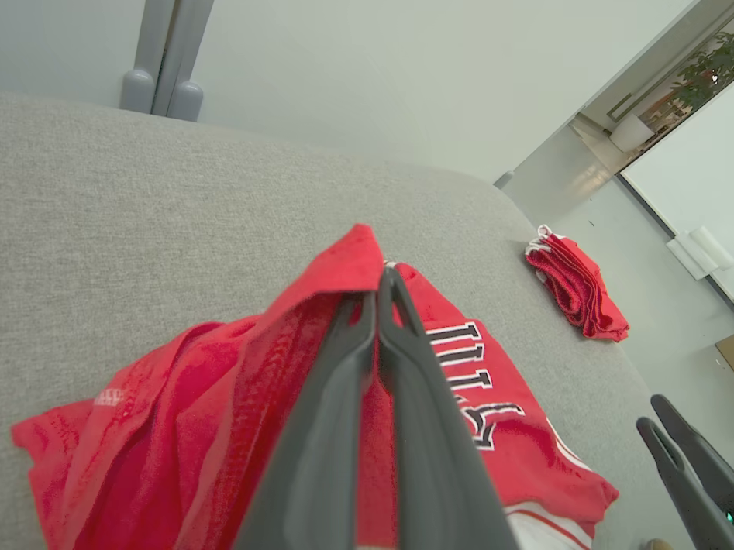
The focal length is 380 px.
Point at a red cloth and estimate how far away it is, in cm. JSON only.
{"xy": [569, 273], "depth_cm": 48.2}
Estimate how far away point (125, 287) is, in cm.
20.7
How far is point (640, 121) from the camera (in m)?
4.087
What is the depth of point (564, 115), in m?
1.054
